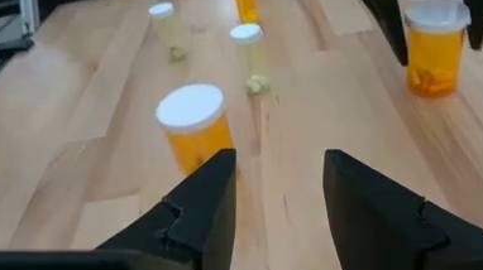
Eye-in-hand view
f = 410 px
- fingertips to the round white cap at pixel (247, 33) along approach axis: 9.6 inches
- the round white cap at pixel (247, 33) lateral offset: 0.5 inches to the left
